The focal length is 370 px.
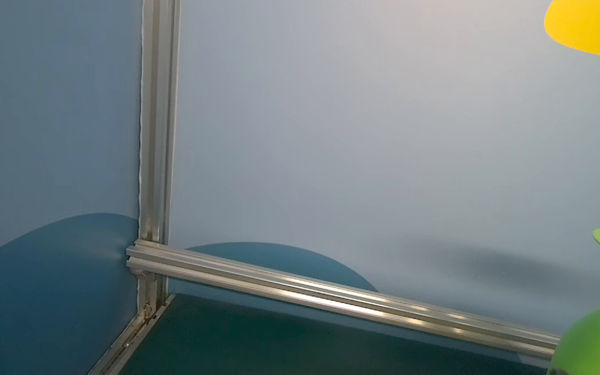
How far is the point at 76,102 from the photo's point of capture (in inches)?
16.96

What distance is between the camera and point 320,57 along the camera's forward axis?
19.28 inches

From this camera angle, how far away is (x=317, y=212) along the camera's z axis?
1.859 ft

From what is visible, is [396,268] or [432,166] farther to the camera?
[396,268]

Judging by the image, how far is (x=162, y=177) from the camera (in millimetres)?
566

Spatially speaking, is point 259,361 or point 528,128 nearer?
point 528,128

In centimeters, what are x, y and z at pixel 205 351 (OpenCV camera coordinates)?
(-12.3, 21.0, 54.0)

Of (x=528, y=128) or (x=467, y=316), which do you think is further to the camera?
(x=467, y=316)

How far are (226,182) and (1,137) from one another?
0.855 ft

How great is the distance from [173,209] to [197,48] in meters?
0.229

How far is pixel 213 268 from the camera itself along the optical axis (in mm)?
578

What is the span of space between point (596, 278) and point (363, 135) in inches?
17.18

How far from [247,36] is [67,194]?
10.52 inches

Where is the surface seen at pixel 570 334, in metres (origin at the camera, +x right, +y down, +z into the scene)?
(0.260, 0.133, 0.316)

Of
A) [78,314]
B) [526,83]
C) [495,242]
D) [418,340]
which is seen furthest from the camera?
[418,340]

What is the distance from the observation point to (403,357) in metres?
0.560

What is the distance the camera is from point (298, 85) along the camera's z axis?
0.507 meters

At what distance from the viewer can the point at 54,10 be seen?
1.255 ft

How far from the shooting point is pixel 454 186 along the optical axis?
1.687 ft

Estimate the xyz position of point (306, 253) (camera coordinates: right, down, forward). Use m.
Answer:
(0.015, 0.100, 0.595)

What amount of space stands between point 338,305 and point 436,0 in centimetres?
42.0

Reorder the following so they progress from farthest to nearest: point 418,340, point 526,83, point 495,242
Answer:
point 418,340, point 495,242, point 526,83

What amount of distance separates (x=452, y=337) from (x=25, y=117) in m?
0.577
